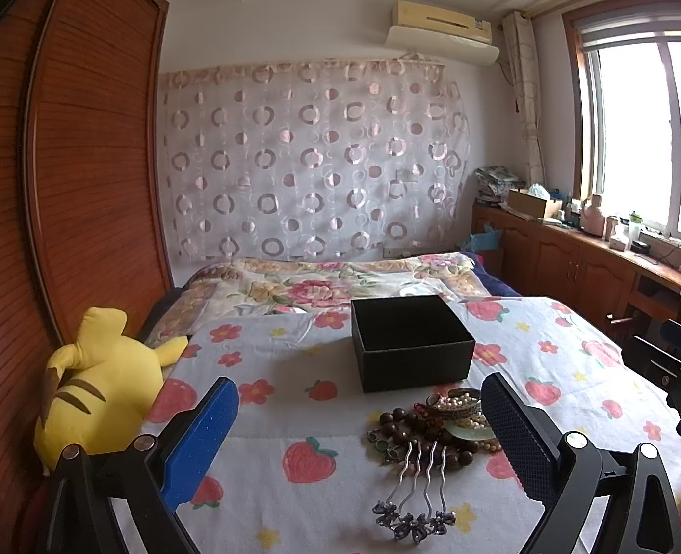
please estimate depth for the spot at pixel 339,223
It's about 2.20m away.

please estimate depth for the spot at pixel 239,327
It's about 0.46m away.

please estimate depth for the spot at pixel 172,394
It's about 0.31m away.

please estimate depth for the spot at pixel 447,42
It's about 1.59m away.

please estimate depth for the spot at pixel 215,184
It's about 1.98m away.

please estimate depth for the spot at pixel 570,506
It's about 0.03m away.

